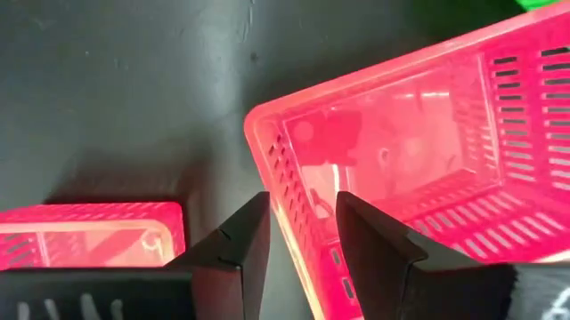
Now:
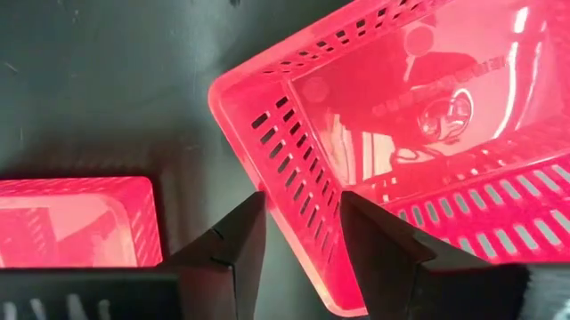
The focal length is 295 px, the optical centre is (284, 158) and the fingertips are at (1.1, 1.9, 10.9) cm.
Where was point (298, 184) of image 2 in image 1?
[294, 211]
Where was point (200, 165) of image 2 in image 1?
[221, 192]
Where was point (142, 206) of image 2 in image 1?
[176, 229]
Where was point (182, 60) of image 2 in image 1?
[208, 104]
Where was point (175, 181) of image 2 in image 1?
[199, 207]
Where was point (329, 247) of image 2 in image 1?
[322, 256]
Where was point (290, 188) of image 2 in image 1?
[291, 212]
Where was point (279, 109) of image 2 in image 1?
[278, 144]
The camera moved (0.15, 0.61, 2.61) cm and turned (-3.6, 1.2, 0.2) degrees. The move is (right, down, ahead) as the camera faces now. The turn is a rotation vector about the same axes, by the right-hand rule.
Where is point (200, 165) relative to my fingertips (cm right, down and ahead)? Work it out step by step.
Same point in image 1: (221, 192)
Lens distortion: small
Without the rotation = (221, 192) rotated by (3.6, -1.2, -0.2) degrees = (215, 174)
Shift in x = 215 - 200 = 15 px
Pixels from centre = 215 - 284 = -69 px
Depth = (focal length * move right - pixels from centre * move ahead) / shift = (295 * 0.15 - (-69) * 2.61) / 15 = (44.25 - (-180.09)) / 15 = 224.34 / 15 = 15.0 cm
Right of the camera = (x - centre x) * depth / focal length = (200 - 284) * 15.0 / 295 = -4.3 cm
Down from the camera = (y - centre y) * depth / focal length = (165 - 158) * 15.0 / 295 = 0.4 cm
From the fingertips = (right, down, depth) - fingertips = (-4.3, 0.4, 15.0) - (1.1, 1.9, 10.9) = (-5.4, -1.5, 4.1) cm
Between the fingers? no
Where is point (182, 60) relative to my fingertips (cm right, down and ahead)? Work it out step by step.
Same point in image 1: (208, 104)
Lens distortion: small
Without the rotation = (208, 104) rotated by (3.6, -1.2, -0.2) degrees = (200, 85)
Shift in y = 85 - 60 = 25 px
Pixels from centre = 85 - 158 = -73 px
Depth = (focal length * move down - pixels from centre * move ahead) / shift = (295 * 0.61 - (-73) * 2.61) / 25 = (179.95 - (-190.53)) / 25 = 370.48 / 25 = 14.8 cm
Right of the camera = (x - centre x) * depth / focal length = (182 - 284) * 14.8 / 295 = -5.1 cm
Down from the camera = (y - centre y) * depth / focal length = (60 - 158) * 14.8 / 295 = -4.9 cm
From the fingertips = (right, down, depth) - fingertips = (-5.1, -4.9, 14.8) - (1.1, 1.9, 10.9) = (-6.2, -6.8, 3.9) cm
Between the fingers? no
